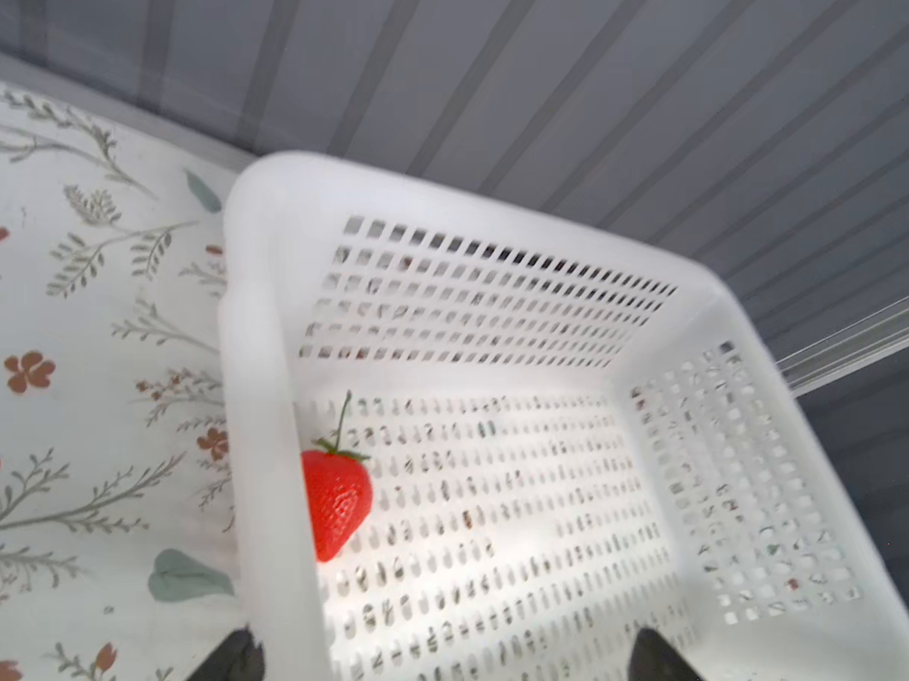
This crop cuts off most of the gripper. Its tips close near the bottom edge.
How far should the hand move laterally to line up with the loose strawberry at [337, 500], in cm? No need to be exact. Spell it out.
Four centimetres left
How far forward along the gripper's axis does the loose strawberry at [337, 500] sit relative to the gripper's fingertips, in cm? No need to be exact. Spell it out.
Nine centimetres
